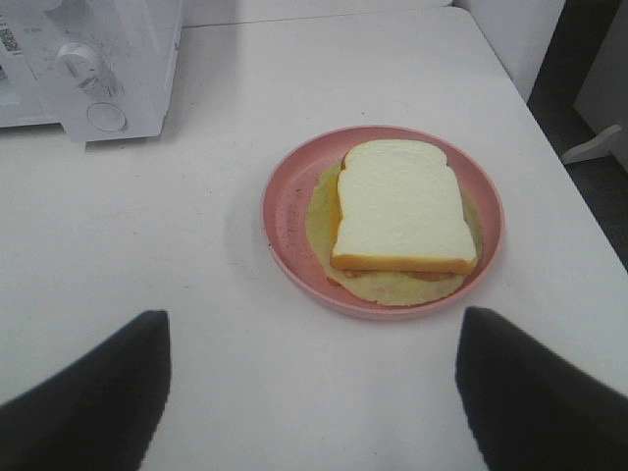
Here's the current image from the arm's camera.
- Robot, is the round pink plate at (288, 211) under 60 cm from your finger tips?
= Yes.
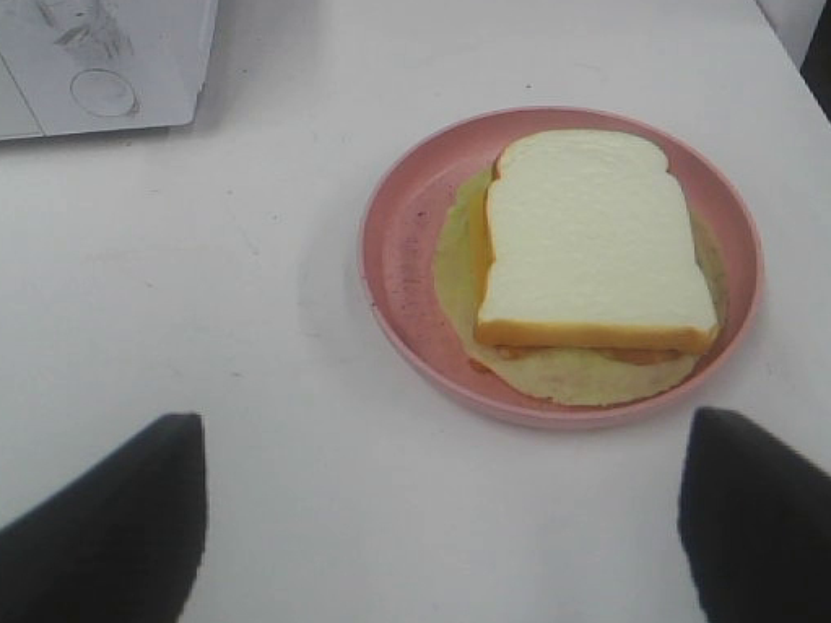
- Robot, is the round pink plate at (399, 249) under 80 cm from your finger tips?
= Yes.
